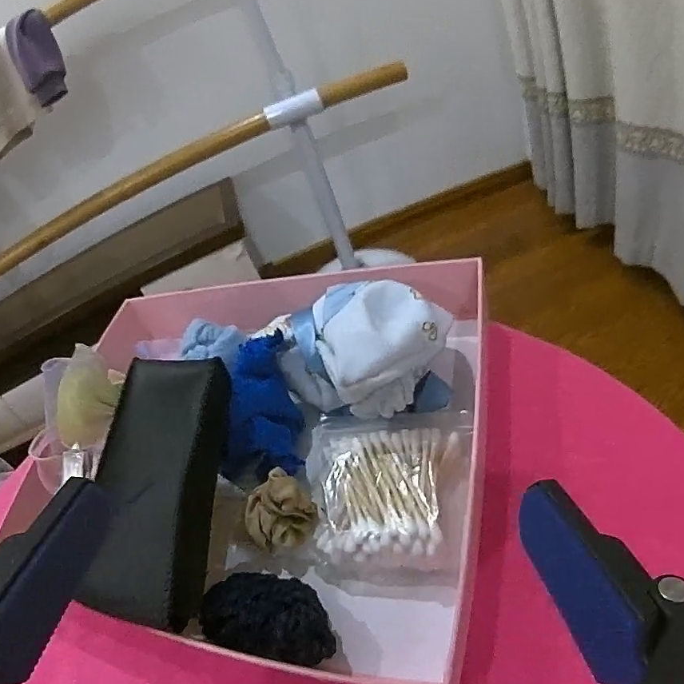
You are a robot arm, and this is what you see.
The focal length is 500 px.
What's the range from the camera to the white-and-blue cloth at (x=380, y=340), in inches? 9.0 inches
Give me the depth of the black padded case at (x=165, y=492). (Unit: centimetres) 20.9 centimetres
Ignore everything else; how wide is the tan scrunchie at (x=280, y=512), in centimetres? 3.8 centimetres
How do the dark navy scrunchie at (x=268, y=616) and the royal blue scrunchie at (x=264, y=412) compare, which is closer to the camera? The dark navy scrunchie
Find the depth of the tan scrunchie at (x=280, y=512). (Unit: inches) 9.1 inches
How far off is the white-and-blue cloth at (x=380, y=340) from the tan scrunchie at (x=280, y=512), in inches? 3.8 inches
